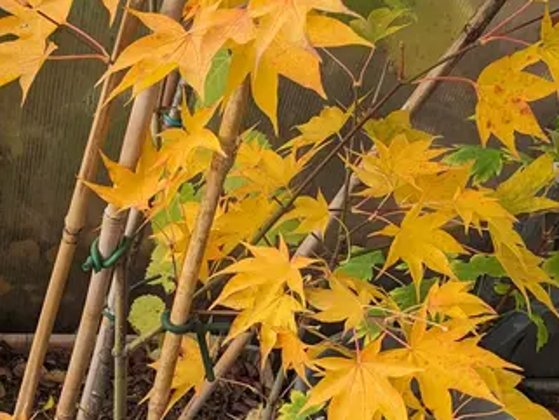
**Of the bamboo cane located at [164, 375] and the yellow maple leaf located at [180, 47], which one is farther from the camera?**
the bamboo cane

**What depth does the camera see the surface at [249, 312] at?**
~1007 mm

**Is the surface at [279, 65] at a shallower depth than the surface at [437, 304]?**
yes

